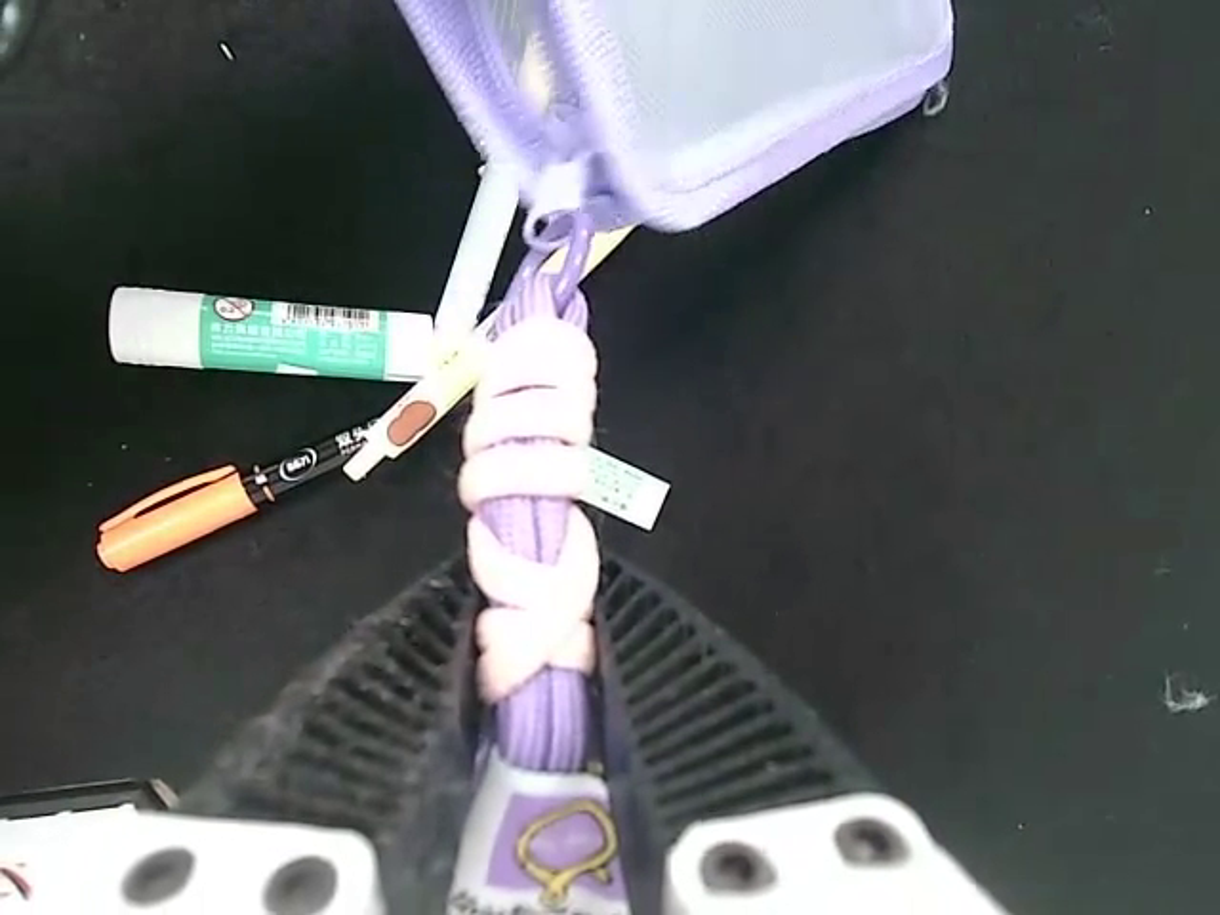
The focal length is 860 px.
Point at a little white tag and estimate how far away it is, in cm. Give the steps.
Pixel: (624, 485)
Opposite edges: (610, 513), (634, 465)
Span in pixels = √((634 - 610)² + (513 - 465)²) = 54 px
Actual span ≈ 1.7 cm
Distance from the camera = focal length · actual span / span in pixels = 860 · 1.7 / 54 = 27.1 cm
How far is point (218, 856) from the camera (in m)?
0.071
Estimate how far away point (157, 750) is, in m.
0.245
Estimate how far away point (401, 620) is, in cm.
10.8
